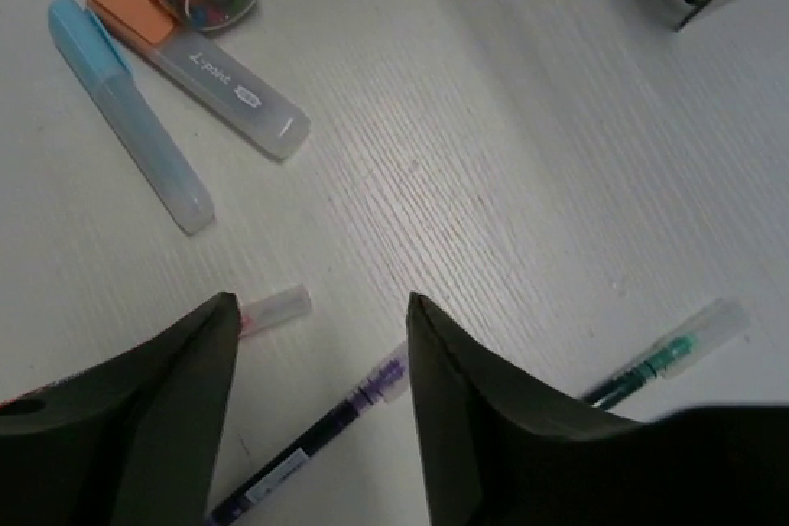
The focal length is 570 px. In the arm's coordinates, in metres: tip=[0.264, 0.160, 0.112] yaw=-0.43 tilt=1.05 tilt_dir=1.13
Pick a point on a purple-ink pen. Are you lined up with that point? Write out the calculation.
Purple-ink pen: at (389, 380)
Where the gripper would land if lowered vertically: (327, 320)
Error right in the image ≈ 0.027 m
Error up in the image ≈ -0.025 m
Image right, in the arm's axes = (cos(yaw), sin(yaw)) = (cos(-0.43), sin(-0.43)) = (0.909, -0.417)
Image up, in the arm's axes = (-sin(yaw), cos(yaw)) = (0.417, 0.909)
Move = error right * image right + error up * image up = 0.027 * (0.909, -0.417) + (-0.025) * (0.417, 0.909) = (0.014, -0.034) m
Target = tip + move = (0.264, 0.160) + (0.014, -0.034) = (0.278, 0.126) m
Length of the move = sqrt(0.014^2 + (-0.034)^2) = 0.037 m
Lined up (within 0.02 m)? 0.037 >= 0.02, so no
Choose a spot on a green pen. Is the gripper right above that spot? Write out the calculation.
Green pen: at (718, 322)
Where the gripper would land if lowered vertically: (327, 320)
Error right in the image ≈ 0.172 m
Error up in the image ≈ 0.000 m
Image right, in the arm's axes = (cos(yaw), sin(yaw)) = (cos(-0.43), sin(-0.43)) = (0.909, -0.417)
Image up, in the arm's axes = (-sin(yaw), cos(yaw)) = (0.417, 0.909)
Move = error right * image right + error up * image up = 0.172 * (0.909, -0.417) + 0.000 * (0.417, 0.909) = (0.156, -0.072) m
Target = tip + move = (0.264, 0.160) + (0.156, -0.072) = (0.420, 0.088) m
Length of the move = sqrt(0.156^2 + (-0.072)^2) = 0.172 m
Lined up (within 0.02 m)? 0.172 >= 0.02, so no
